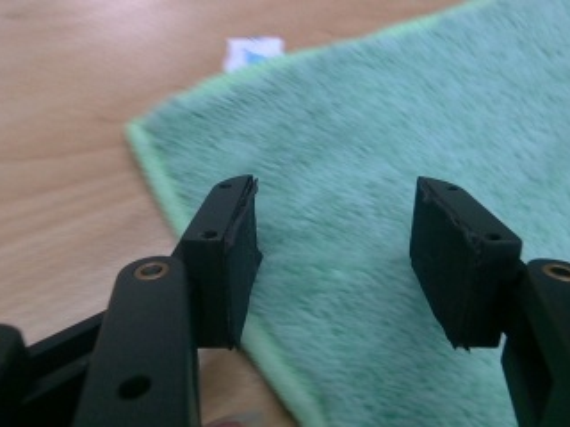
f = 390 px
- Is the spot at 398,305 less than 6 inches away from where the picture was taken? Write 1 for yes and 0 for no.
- 1
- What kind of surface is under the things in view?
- They are on a light brown surface with a wood grain look.
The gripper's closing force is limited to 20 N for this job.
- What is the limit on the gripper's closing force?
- 20 N
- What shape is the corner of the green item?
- The corner is roughly a right angle with a slightly rounded tip.
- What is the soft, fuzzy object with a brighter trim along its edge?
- It is a cloth, like a small towel or cleaning cloth.
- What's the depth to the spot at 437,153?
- 5.2 inches.
